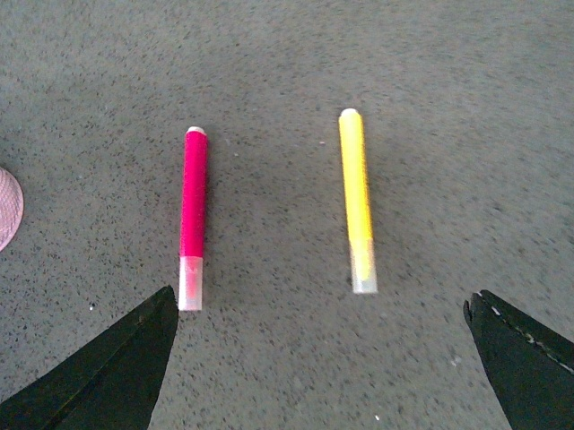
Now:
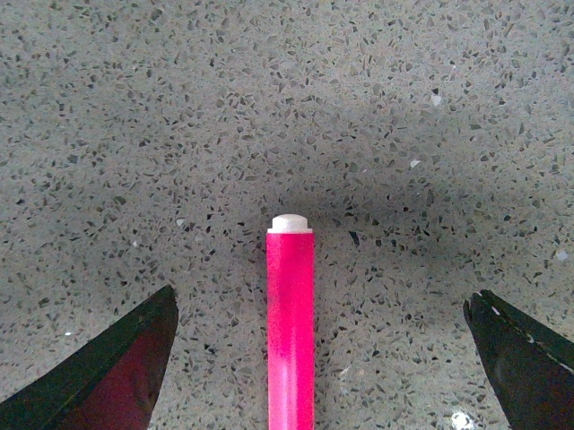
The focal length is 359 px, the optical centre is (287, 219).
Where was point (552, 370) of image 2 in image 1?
on the gripper
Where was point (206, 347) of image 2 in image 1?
[155, 192]
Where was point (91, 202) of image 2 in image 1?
[107, 131]
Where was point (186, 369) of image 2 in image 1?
[144, 204]
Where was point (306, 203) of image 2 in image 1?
[205, 127]
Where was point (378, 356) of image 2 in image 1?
[236, 192]
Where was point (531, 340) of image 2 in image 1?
on the gripper
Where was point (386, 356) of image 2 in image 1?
[240, 191]
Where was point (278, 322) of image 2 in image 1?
[186, 170]
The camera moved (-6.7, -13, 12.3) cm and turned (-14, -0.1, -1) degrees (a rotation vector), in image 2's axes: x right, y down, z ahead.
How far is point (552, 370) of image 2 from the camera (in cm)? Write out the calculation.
Match in image 1: it moves with the camera, so can't triangulate
Depth by eye: about 7.0 cm
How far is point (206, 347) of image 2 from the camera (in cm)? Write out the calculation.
Match in image 1: (155, 192)
Lens distortion: small
Corrected for the turn = (155, 192) rotated by (14, 0.1, 1) degrees = (150, 98)
Shift in y = 98 - 347 = -249 px
Pixels from centre = 98 - 219 = -121 px
Depth = (focal length * move down - pixels from centre * move ahead) / shift = (359 * (-13) - (-121) * 12.3) / (-249) = (-4667 - (-1488.3)) / (-249) = -3178.7 / (-249) = 12.8 cm
